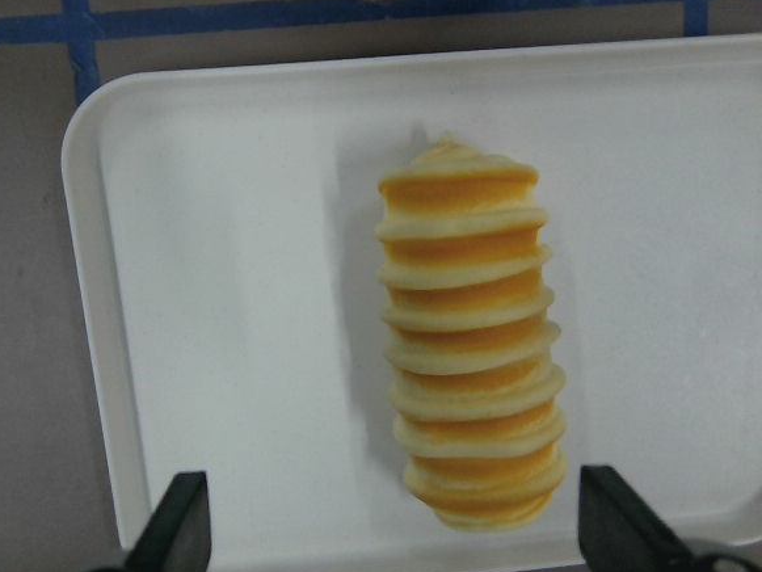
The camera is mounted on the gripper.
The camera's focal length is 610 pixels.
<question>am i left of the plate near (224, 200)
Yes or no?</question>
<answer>no</answer>
